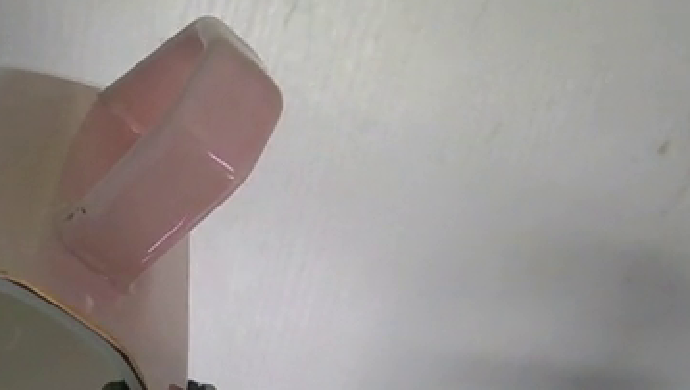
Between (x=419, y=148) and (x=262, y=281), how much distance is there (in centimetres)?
8.4

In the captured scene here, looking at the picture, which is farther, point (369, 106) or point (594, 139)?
point (594, 139)

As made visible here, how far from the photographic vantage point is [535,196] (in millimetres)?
378

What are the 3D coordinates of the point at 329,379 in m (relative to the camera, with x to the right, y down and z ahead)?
(-0.007, 0.084, 0.379)

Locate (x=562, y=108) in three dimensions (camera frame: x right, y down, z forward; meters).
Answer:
(0.086, -0.034, 0.369)

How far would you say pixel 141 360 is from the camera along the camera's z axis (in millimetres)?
120

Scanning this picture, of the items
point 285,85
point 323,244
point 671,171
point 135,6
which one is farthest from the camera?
point 671,171

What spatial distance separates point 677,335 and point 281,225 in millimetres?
205

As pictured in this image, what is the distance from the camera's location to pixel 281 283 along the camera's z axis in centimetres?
35.6

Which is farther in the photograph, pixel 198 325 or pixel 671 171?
pixel 671 171

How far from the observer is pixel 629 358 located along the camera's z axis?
422mm

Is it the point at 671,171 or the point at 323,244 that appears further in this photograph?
the point at 671,171

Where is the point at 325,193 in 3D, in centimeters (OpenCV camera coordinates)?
(-0.9, 0.0, 34.9)

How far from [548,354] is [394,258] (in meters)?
0.10

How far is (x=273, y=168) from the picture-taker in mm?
339

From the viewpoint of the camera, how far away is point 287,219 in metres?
0.35

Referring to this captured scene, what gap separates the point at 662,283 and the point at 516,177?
9.5 centimetres

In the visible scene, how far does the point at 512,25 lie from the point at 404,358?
0.483ft

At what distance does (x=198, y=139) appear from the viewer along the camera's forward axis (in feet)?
0.39

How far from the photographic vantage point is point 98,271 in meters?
0.12

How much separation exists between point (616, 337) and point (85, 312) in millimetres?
346

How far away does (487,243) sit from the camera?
0.38m

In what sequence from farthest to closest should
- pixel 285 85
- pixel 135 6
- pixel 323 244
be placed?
pixel 323 244, pixel 285 85, pixel 135 6
